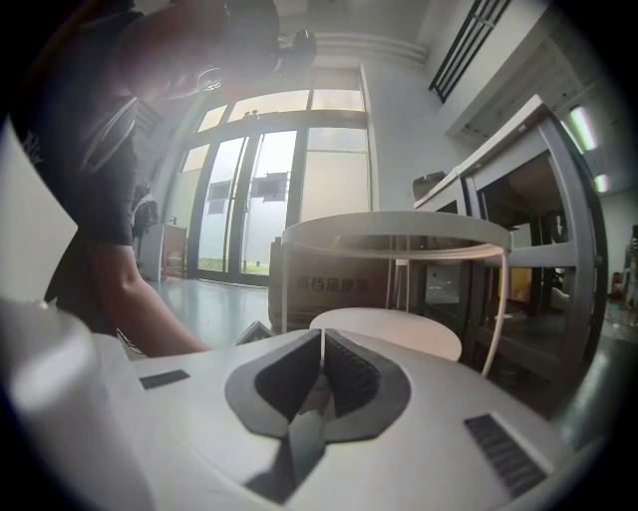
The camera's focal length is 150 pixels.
Find the real distance, not the image one, between the spot at pixel (414, 155) and the spot at pixel (444, 305). Use cm. Approximately 185 centimeters
How far from the spot at pixel (255, 244) is the spot at pixel (407, 332)? Use cm. Approximately 197 centimeters
Say whether the spot at pixel (407, 332) is located less than 20 centimeters from the camera that shot this. (yes/no) No
Which has the lower depth value, the spot at pixel (444, 305) or the spot at pixel (380, 163)? The spot at pixel (444, 305)
Tell me the distance from the viewpoint to the spot at pixel (255, 244). Use cm. Approximately 193 centimeters
